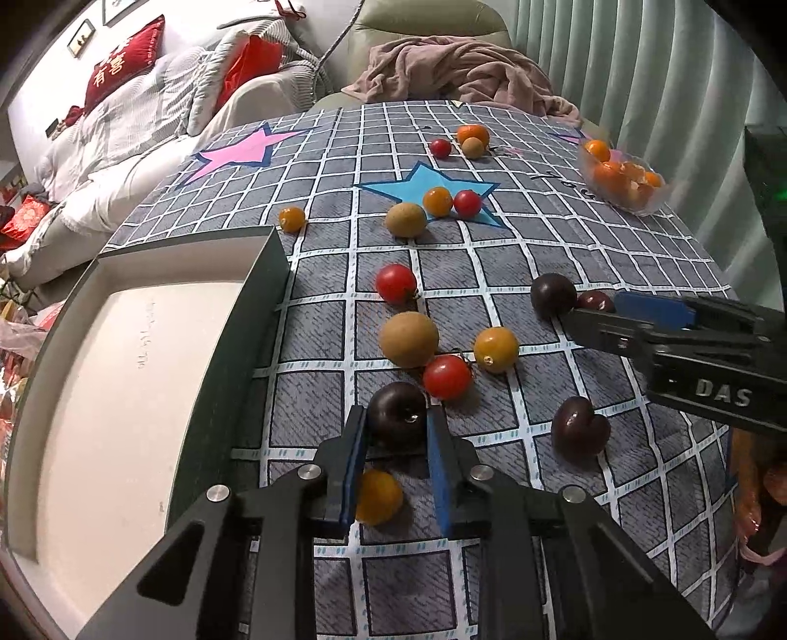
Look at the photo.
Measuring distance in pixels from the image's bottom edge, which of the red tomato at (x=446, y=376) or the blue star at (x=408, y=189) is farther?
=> The blue star
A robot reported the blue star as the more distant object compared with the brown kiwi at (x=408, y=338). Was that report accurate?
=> Yes
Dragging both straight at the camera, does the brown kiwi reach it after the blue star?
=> No
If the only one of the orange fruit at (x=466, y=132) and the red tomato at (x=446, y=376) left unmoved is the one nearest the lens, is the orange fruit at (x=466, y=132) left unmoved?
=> No
